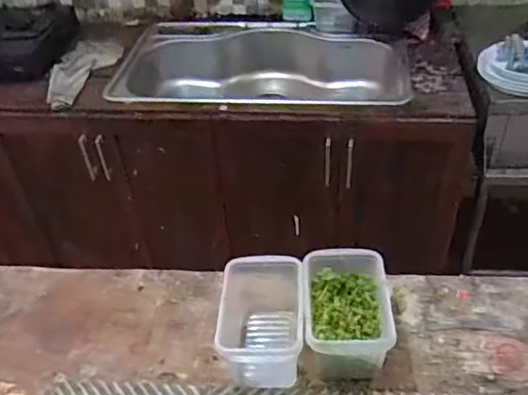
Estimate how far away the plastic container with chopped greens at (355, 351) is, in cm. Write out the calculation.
Edge pixels: (349, 248), (349, 379)
Real span ≈ 17.0 cm
Span in pixels = 379 − 248 = 131 px
Focal length ≈ 550 px
Depth = focal length × real span / span in pixels = 550 × 17.0 / 131 = 71.4 cm
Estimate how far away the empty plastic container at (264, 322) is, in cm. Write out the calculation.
Edge pixels: (258, 255), (258, 387)
Real span ≈ 17.4 cm
Span in pixels = 387 − 255 = 132 px
Depth = focal length × real span / span in pixels = 550 × 17.4 / 132 = 72.5 cm
